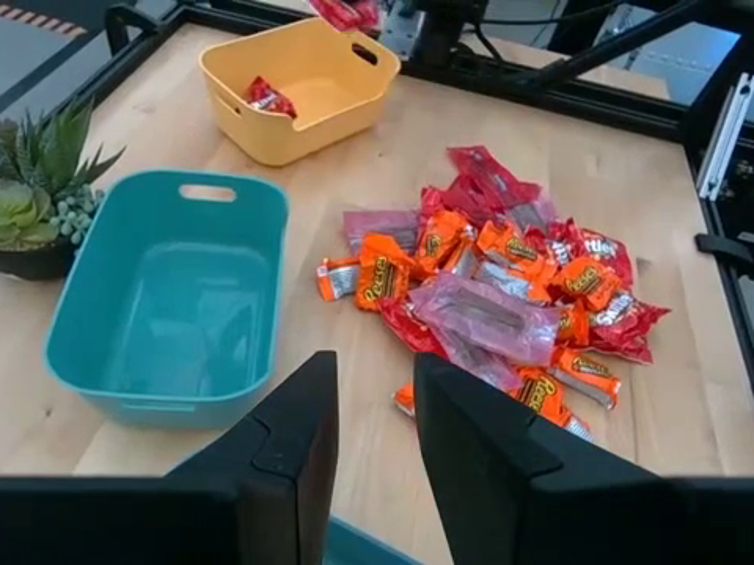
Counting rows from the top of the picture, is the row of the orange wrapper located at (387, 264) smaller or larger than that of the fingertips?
smaller
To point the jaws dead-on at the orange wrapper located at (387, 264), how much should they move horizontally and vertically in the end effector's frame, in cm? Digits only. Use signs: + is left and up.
-3.2, -7.8
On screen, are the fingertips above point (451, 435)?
yes
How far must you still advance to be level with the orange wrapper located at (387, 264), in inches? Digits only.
12.9
